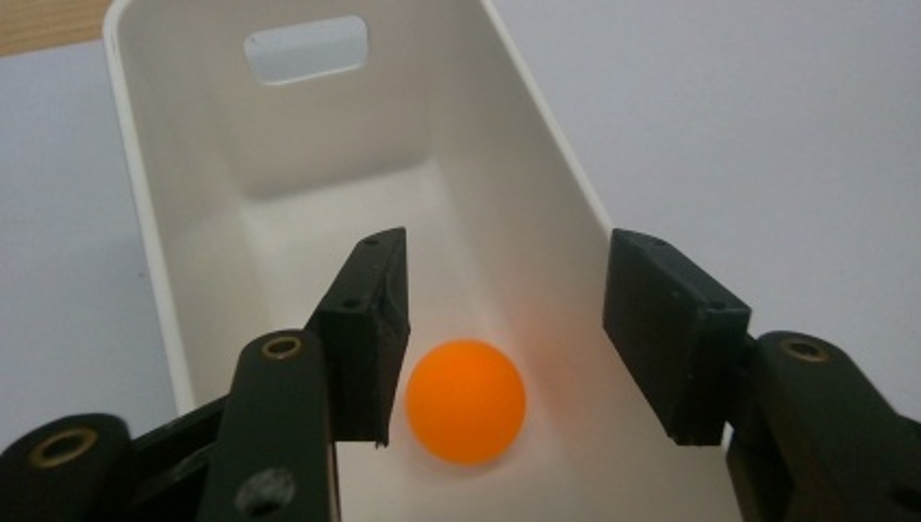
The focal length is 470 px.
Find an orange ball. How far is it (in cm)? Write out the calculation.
Location: (465, 401)
Edges: (465, 340), (465, 464)
Apparent span = 464 - 340 = 124 px
True span ≈ 4.4 cm
Depth = focal length × true span / apparent span = 470 × 4.4 / 124 = 16.7 cm
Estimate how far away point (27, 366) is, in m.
0.181
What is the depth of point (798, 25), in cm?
29.6
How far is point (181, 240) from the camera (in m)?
0.113
